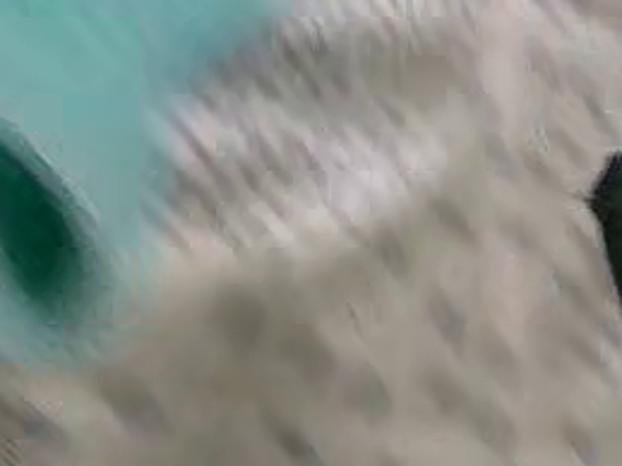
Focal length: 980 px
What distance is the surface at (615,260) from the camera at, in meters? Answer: ~0.105 m
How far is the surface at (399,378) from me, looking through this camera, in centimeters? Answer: ~16.8 cm
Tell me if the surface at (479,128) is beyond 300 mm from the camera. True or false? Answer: false
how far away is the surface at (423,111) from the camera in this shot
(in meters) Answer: ~0.180 m
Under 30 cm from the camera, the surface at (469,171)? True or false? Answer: true
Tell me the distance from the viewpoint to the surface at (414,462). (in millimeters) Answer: ~167 mm
